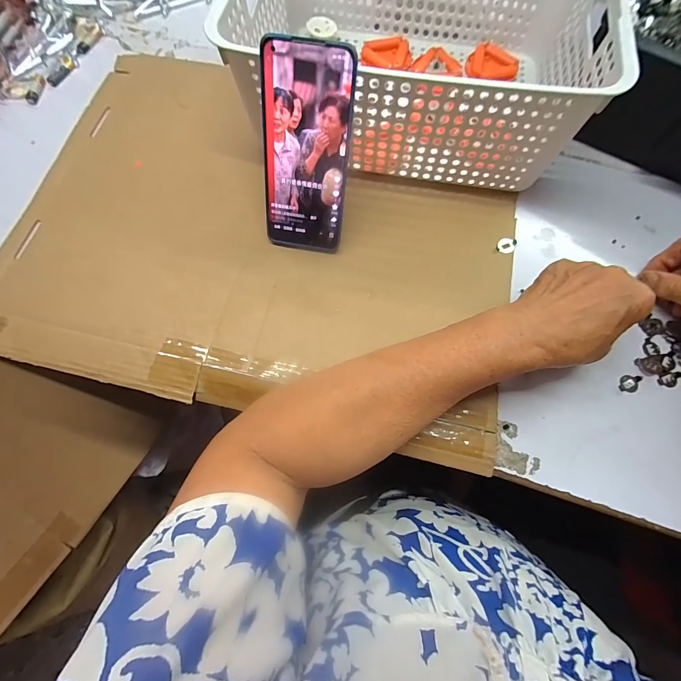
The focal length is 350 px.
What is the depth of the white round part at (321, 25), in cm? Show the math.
Edges: (306, 27), (337, 27)
Actual size parallel to the image plane ≈ 4.1 cm
Size in pixels = 337 − 306 = 31 px
Depth = focal length × actual size ÷ size in pixels = 350 × 4.1 ÷ 31 = 46.3 cm
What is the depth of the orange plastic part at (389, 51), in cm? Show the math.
Edges: (361, 50), (411, 54)
Actual size parallel to the image plane ≈ 6.4 cm
Size in pixels = √((411 − 361)² + (54 − 50)²) = 50 px
Depth = focal length × actual size ÷ size in pixels = 350 × 6.4 ÷ 50 = 44.8 cm
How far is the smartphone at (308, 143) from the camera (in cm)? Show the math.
Edges: (310, 37), (289, 246)
Actual size parallel to the image plane ≈ 18.8 cm
Size in pixels = √((310 − 289)² + (246 − 37)²) = 210 px
Depth = focal length × actual size ÷ size in pixels = 350 × 18.8 ÷ 210 = 31.3 cm
